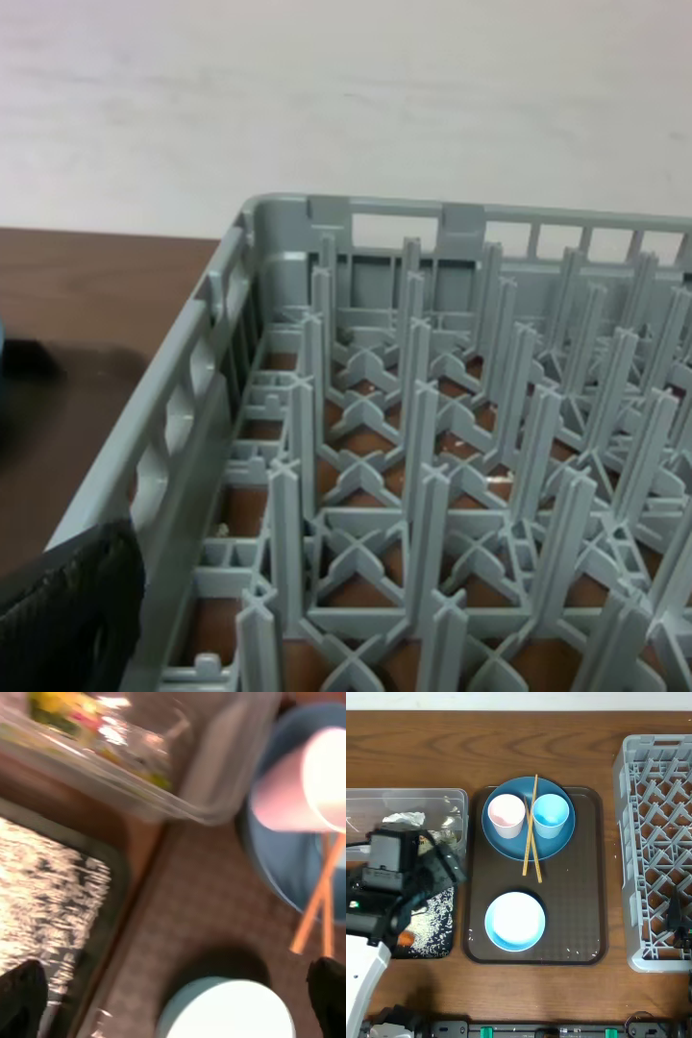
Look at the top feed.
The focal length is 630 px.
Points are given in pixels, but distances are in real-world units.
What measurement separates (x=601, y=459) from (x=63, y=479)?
0.939 feet

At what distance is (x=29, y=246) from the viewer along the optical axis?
1.956 ft

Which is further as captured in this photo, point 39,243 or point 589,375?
point 39,243

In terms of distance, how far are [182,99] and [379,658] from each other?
0.485m

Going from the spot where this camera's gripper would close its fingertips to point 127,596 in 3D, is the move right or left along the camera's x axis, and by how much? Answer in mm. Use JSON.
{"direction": "left", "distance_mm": 47}

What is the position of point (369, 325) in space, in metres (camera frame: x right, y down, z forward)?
(0.019, -0.015, 0.455)

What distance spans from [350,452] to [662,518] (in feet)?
0.528

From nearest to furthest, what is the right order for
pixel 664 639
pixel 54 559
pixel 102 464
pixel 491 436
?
pixel 54 559
pixel 102 464
pixel 664 639
pixel 491 436

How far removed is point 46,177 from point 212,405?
0.402m

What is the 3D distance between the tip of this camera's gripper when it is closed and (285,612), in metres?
0.184

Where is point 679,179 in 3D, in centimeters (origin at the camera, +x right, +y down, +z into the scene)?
(31.4, -15.7, 54.9)

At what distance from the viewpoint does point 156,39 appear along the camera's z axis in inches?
21.13

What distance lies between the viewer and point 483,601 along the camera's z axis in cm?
26.5

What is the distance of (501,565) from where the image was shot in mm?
268

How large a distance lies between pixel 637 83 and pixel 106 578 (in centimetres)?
57.0

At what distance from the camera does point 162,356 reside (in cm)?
26.4

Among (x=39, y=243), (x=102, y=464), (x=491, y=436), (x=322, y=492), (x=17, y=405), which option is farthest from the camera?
(x=39, y=243)

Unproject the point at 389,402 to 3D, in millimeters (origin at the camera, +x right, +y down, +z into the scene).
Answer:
(27, 34, 377)

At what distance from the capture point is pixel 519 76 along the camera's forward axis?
51.9 centimetres

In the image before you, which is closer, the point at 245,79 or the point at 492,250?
the point at 492,250

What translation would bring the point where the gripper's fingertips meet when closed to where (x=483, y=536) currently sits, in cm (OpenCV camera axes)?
(5.0, 5.3, 18.5)

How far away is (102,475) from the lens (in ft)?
0.674

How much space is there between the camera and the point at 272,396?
377 mm

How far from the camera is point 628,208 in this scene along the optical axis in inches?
22.35

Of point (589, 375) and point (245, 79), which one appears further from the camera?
point (245, 79)

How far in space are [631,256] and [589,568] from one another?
0.841 feet

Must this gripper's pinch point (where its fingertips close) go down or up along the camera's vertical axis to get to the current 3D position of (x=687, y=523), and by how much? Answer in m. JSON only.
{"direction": "down", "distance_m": 0.035}
